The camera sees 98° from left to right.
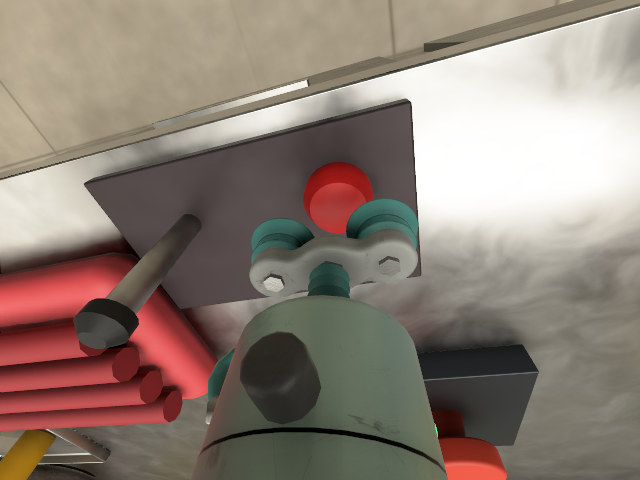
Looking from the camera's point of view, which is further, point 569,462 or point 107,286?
point 569,462

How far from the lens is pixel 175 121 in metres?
0.474

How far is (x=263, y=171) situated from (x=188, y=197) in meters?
0.058

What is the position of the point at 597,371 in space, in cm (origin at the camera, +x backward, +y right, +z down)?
(-29.7, 29.8, 14.1)

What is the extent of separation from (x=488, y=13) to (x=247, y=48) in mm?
726

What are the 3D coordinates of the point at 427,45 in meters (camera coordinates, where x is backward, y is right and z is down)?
(-0.722, 0.280, -0.507)

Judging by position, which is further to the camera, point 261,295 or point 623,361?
point 623,361

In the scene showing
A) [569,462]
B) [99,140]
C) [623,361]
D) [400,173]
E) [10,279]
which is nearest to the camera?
[400,173]

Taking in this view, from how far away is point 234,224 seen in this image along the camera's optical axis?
201 mm

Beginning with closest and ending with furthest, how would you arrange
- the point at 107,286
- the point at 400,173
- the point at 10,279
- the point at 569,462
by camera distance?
the point at 400,173 < the point at 107,286 < the point at 10,279 < the point at 569,462

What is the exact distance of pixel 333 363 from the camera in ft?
0.175

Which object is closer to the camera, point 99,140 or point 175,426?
point 175,426

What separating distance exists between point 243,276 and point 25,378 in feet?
0.635

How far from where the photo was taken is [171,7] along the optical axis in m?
0.836

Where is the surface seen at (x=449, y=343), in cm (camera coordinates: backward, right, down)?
(-28.4, 13.3, 10.6)

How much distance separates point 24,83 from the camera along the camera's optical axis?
38.61 inches

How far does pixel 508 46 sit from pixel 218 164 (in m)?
0.173

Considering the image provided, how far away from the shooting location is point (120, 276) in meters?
0.210

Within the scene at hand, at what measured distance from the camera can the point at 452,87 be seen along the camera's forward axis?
0.154 meters

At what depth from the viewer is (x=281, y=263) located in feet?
0.368

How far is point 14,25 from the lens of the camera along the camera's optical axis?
0.884 metres

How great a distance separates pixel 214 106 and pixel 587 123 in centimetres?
46.8
